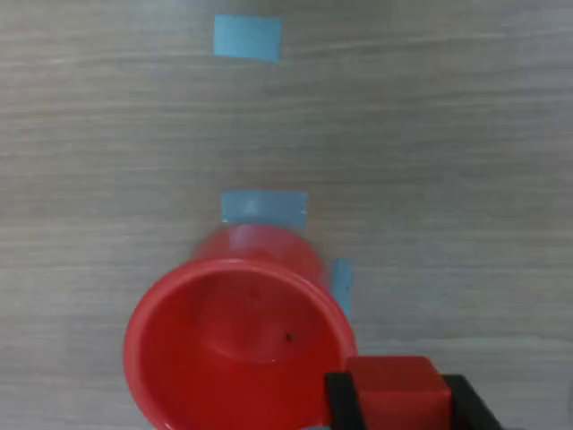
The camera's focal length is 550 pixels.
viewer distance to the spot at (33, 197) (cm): 28.4
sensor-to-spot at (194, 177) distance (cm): 27.7
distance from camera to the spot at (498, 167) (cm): 27.0
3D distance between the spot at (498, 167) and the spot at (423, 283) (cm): 6.9
